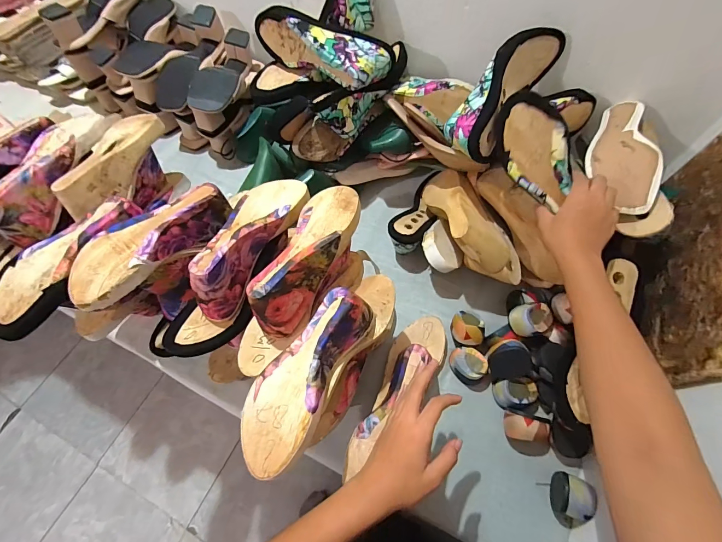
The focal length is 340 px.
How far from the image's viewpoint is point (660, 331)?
0.433 m

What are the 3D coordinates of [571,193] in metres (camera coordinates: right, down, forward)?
(0.273, -0.101, 0.435)

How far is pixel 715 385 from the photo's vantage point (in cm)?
34.4

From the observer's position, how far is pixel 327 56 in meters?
0.541

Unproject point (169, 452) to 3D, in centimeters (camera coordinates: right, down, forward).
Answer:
(-69.8, 66.0, 121.9)

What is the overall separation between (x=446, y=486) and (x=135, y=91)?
3.329 feet

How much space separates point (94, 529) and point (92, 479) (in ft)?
0.504

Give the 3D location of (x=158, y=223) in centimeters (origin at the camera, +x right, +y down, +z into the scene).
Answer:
(-26.9, -6.3, 44.5)

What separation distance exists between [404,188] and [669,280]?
0.479m

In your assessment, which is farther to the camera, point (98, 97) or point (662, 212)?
point (98, 97)

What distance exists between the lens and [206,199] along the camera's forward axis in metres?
0.475

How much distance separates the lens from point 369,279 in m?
0.492

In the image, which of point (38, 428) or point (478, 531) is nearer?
point (478, 531)

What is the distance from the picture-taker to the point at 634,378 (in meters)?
0.301

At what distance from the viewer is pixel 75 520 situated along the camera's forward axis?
1146 millimetres

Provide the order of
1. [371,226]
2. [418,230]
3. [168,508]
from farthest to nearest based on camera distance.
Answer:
[168,508], [371,226], [418,230]

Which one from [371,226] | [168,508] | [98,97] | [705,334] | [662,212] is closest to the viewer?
[705,334]

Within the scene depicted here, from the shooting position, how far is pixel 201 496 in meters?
1.153

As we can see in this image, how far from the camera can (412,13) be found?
0.603m

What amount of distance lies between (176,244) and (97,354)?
1.226m

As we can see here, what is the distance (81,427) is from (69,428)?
1.82 inches

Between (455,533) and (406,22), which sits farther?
(406,22)

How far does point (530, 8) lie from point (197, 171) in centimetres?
78.7
